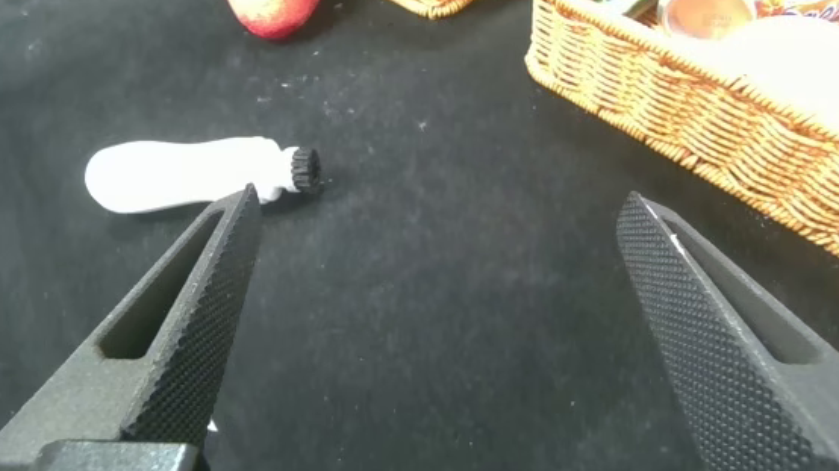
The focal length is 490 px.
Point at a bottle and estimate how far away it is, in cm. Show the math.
Location: (188, 176)
Edges: (85, 179), (319, 169)
Size in the image = sqrt((319 - 85)^2 + (179 - 169)^2) = 234 px
Real size: about 15.1 cm
Depth = focal length * real size / size in the image = 490 * 15.1 / 234 = 31.6 cm
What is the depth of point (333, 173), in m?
0.315
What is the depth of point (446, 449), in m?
0.222
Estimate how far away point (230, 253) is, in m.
0.110
